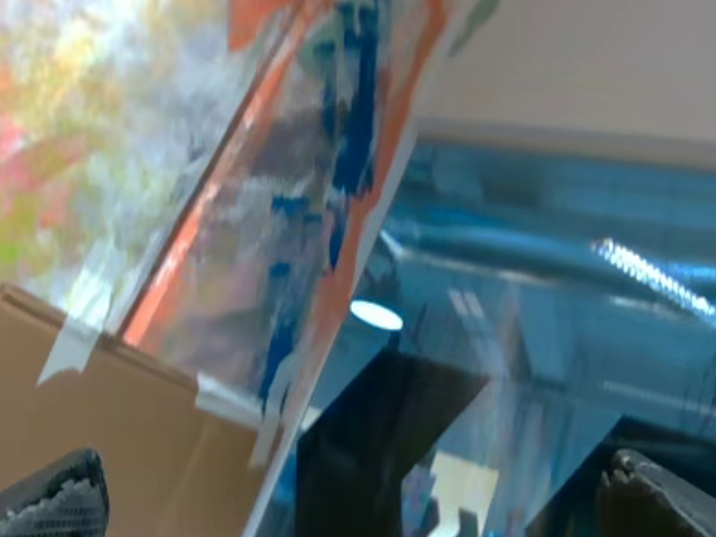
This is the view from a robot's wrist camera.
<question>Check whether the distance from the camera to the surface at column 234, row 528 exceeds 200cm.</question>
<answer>no</answer>
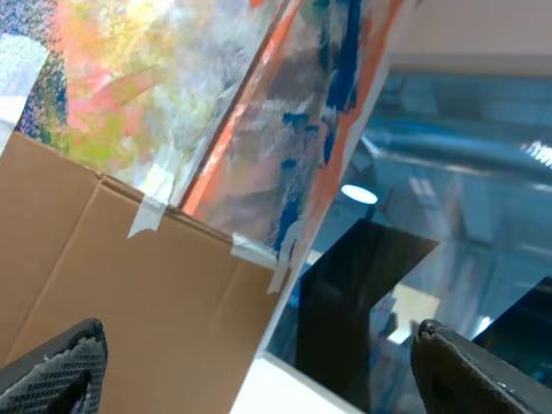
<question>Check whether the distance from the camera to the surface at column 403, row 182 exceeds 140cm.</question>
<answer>no</answer>
